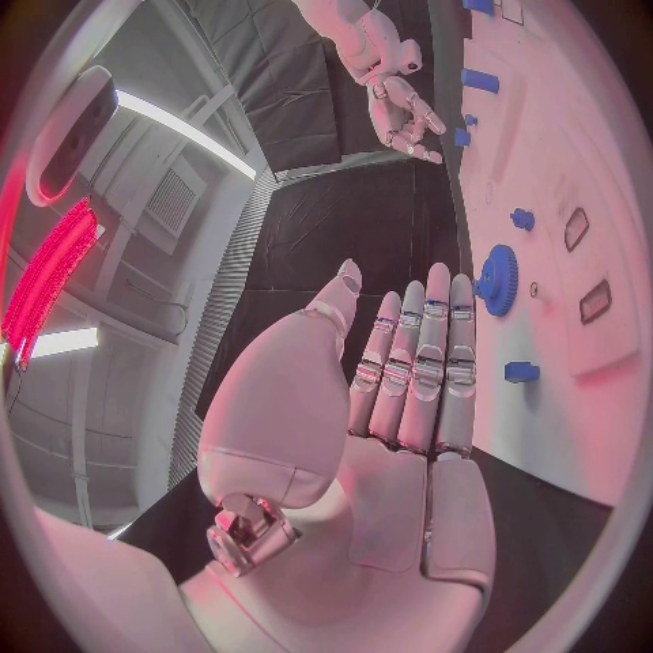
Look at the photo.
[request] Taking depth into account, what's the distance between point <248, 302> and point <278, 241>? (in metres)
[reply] Just about 0.372 m.
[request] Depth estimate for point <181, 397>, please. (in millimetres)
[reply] I'd say 1234 mm.
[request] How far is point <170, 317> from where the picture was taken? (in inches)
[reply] 55.1 in from the camera.
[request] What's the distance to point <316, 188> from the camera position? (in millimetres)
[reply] Estimated at 1096 mm.
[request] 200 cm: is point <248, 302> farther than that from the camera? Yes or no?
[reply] No
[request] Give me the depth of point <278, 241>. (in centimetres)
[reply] That's 111.9 cm.
